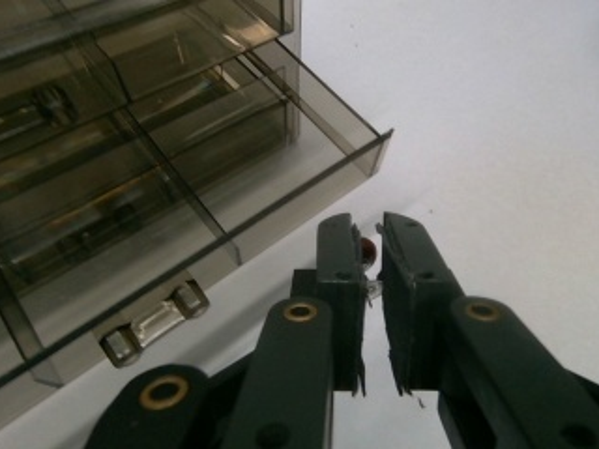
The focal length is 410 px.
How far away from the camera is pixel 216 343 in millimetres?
182

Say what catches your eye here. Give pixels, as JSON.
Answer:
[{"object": "clear handle", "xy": [154, 324]}, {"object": "small red component", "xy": [365, 249]}]

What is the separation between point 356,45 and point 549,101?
0.14 m

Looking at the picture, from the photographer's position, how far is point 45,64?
4.99 inches

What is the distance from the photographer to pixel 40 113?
12.9cm

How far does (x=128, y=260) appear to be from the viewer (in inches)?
7.92

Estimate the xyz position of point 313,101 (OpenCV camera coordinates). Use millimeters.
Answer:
(7, -58, 191)

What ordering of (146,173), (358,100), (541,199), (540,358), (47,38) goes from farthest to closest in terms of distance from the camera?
(358,100), (541,199), (146,173), (47,38), (540,358)

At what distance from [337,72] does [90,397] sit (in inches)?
9.31

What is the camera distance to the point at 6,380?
0.12 metres

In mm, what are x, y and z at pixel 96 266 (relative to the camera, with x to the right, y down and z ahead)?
(-96, 20, 199)

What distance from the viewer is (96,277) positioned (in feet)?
0.64

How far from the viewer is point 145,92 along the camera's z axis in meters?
0.16

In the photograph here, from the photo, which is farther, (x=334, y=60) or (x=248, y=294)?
(x=334, y=60)

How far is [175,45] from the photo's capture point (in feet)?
0.50

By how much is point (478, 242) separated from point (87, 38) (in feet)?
0.64

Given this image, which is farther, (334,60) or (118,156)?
(334,60)

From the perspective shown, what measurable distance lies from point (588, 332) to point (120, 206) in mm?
230
